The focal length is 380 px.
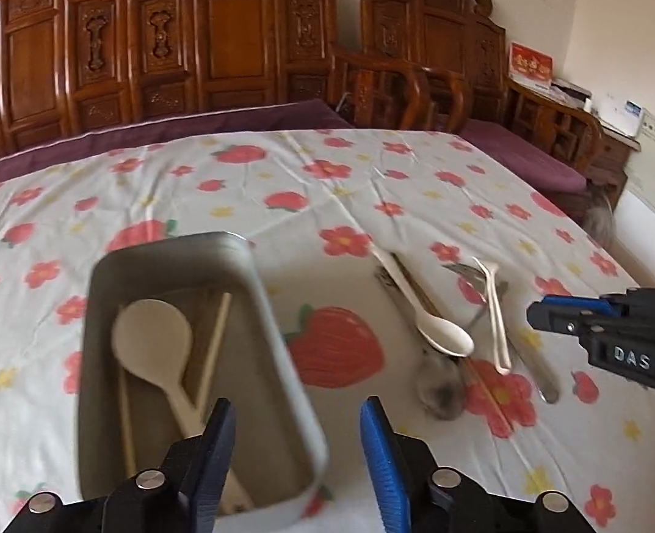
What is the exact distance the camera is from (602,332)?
0.149 meters

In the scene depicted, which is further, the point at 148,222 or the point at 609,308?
the point at 148,222

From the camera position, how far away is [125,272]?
26.7 centimetres

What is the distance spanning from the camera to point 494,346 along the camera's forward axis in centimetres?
29.3

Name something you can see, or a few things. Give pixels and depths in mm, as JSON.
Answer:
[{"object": "grey metal tray", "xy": [202, 264], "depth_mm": 292}, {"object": "pale wooden spoon", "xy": [153, 338], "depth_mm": 232}]

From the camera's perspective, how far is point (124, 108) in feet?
3.381

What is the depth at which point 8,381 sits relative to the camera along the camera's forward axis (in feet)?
0.676

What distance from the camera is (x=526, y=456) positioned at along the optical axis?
215 mm

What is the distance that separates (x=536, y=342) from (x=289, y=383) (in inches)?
9.11

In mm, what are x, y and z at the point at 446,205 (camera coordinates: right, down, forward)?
(160, -84, 486)

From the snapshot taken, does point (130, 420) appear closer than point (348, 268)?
Yes

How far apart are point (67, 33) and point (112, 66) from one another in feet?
0.740

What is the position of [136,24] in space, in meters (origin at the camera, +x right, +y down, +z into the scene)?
(-0.592, -0.821, 0.925)

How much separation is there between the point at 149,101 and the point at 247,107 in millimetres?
331

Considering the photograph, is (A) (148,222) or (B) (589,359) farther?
(A) (148,222)

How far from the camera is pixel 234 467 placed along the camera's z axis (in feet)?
0.635

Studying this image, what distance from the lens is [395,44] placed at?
124.3 centimetres

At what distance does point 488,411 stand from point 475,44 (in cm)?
160.1
